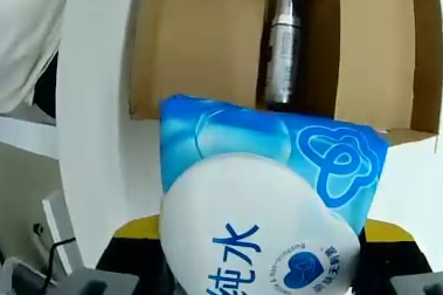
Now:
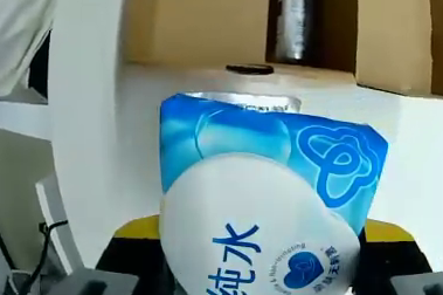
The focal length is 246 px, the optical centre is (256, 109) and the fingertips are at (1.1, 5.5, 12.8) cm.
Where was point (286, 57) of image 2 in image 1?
[274, 101]
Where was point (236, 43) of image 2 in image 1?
[229, 86]
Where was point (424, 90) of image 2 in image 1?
[404, 126]
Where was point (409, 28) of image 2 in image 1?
[392, 66]
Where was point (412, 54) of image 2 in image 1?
[393, 93]
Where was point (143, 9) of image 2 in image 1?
[143, 58]
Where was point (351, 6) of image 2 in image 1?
[335, 51]
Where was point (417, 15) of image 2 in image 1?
[401, 55]
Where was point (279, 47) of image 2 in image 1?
[268, 91]
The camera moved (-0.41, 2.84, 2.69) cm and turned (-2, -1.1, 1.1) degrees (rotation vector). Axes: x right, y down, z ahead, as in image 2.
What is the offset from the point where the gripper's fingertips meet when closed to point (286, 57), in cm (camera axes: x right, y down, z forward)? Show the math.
Same point in image 1: (274, 101)
Lens distortion: small
Without the rotation = (274, 101) rotated by (2, 1.1, -1.1) degrees = (279, 92)
Shift in y = 92 − 57 = 35 px
Pixels from centre = 92 − 109 = -17 px
Depth = (focal length × move down − pixels from centre × move ahead) / shift = (246 × 2.84 − (-17) × 2.69) / 35 = (698.64 − (-45.73)) / 35 = 744.37 / 35 = 21.3 cm
Right of the camera = (x − centre x) × depth / focal length = (286 − 256) × 21.3 / 246 = 2.6 cm
Down from the camera = (y − centre y) × depth / focal length = (57 − 109) × 21.3 / 246 = -4.5 cm
From the fingertips = (right, down, depth) − fingertips = (2.6, -4.5, 21.3) − (1.1, 5.5, 12.8) = (1.5, -10.0, 8.5) cm
Would closing now pinch that exact spot? no
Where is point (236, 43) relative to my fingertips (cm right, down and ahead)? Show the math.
Same point in image 1: (229, 86)
Lens distortion: small
Without the rotation = (229, 86) rotated by (2, 1.1, -1.1) degrees = (233, 78)
Shift in y = 78 − 43 = 35 px
Pixels from centre = 78 − 109 = -31 px
Depth = (focal length × move down − pixels from centre × move ahead) / shift = (246 × 2.84 − (-31) × 2.69) / 35 = (698.64 − (-83.39)) / 35 = 782.03 / 35 = 22.3 cm
Right of the camera = (x − centre x) × depth / focal length = (236 − 256) × 22.3 / 246 = -1.8 cm
Down from the camera = (y − centre y) × depth / focal length = (43 − 109) × 22.3 / 246 = -6.0 cm
From the fingertips = (right, down, depth) − fingertips = (-1.8, -6.0, 22.3) − (1.1, 5.5, 12.8) = (-2.9, -11.5, 9.5) cm
Would closing now pinch that exact spot? no
